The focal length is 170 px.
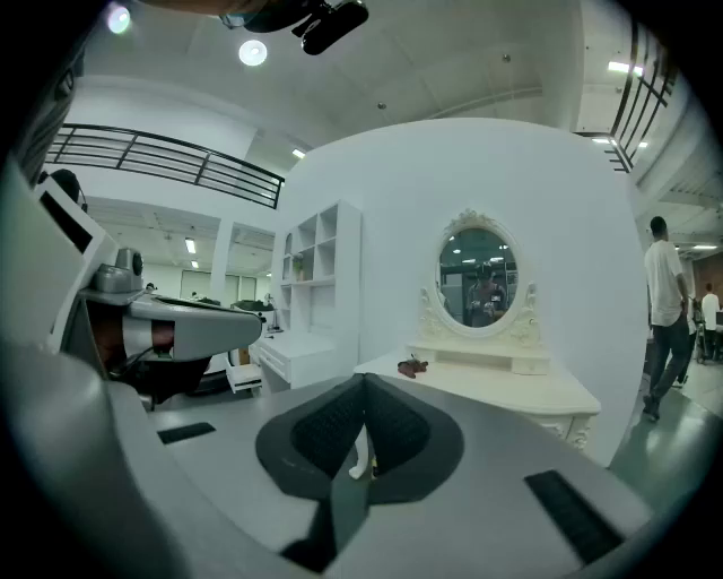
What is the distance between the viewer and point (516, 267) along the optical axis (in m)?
0.723

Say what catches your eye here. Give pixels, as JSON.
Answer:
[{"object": "oval mirror", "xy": [478, 278]}]

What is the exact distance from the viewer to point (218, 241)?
91.53 inches

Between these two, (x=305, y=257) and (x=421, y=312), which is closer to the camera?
(x=421, y=312)

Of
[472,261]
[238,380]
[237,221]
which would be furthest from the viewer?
[237,221]

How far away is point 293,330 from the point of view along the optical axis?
5.566 ft

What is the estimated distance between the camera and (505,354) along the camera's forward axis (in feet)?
2.104

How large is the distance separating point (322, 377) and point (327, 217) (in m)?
1.356

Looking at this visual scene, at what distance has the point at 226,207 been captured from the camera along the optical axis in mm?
2429

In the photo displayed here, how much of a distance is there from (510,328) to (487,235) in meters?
0.528

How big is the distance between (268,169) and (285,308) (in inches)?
144.04

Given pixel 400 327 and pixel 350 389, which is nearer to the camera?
pixel 350 389

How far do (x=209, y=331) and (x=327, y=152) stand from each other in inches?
117.53

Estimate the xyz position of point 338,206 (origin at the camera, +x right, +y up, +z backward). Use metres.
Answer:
(-0.195, 0.706, -1.336)

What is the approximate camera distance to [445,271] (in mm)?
994

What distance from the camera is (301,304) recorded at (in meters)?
1.782

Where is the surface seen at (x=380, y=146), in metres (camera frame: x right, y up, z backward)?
(0.189, 1.482, -1.443)

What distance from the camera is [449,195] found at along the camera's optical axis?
0.985 meters
